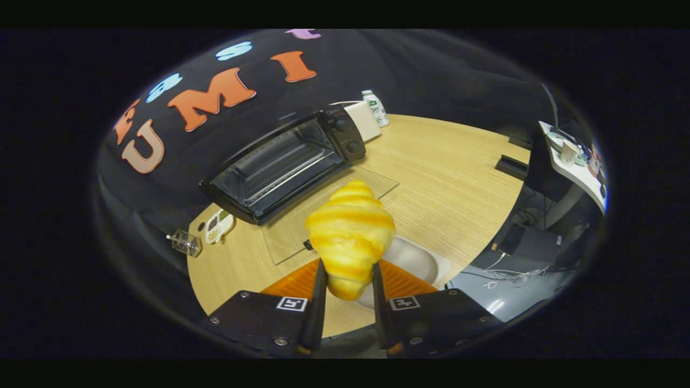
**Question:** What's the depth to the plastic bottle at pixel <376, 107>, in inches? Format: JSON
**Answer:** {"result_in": 22.2}

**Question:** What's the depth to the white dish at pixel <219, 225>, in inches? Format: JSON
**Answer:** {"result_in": 17.2}

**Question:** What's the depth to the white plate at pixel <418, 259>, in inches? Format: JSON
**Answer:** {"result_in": 8.8}

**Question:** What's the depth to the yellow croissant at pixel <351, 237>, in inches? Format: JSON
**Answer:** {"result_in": 4.8}

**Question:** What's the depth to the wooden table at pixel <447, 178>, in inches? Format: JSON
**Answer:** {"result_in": 12.6}

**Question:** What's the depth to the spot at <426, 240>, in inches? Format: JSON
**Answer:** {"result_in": 9.6}

